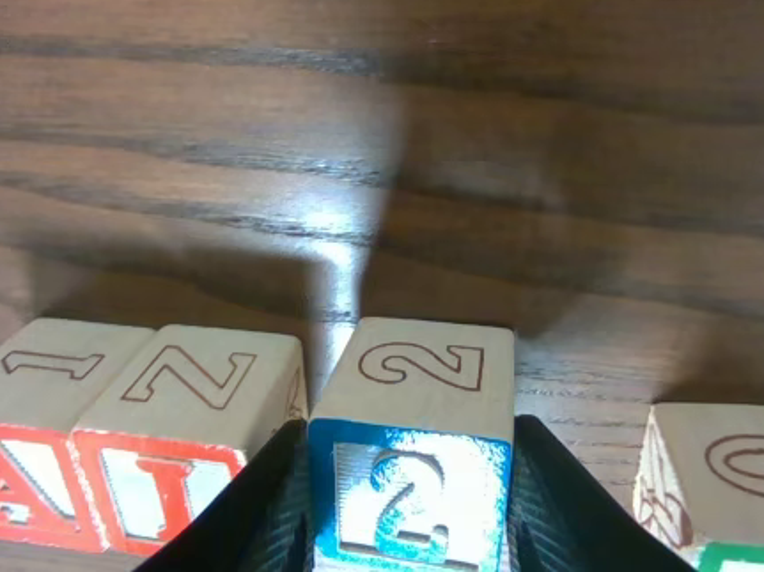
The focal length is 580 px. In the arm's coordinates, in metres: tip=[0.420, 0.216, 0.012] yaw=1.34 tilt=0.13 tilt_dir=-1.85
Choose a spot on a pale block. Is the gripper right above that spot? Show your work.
Pale block: pixel (204, 394)
Going straight down, the gripper lands at: (401, 461)
Offset right in the picture ≈ -0.035 m
Offset up in the picture ≈ 0.007 m
Picture right, in the arm's axes = (cos(yaw), sin(yaw)) = (cos(1.34), sin(1.34)) = (0.229, 0.973)
Picture up, in the arm's axes = (-sin(yaw), cos(yaw)) = (-0.973, 0.229)
Move = offset right × picture right + offset up × picture up = -0.035 × (0.229, 0.973) + 0.007 × (-0.973, 0.229) = (-0.015, -0.032) m
Target = tip + move = (0.420, 0.216) + (-0.015, -0.032) = (0.405, 0.184) m
Distance to move = √((-0.015)² + (-0.032)²) = 0.035 m
Lined up (within 0.02 m)? 0.035 ≥ 0.02, so no
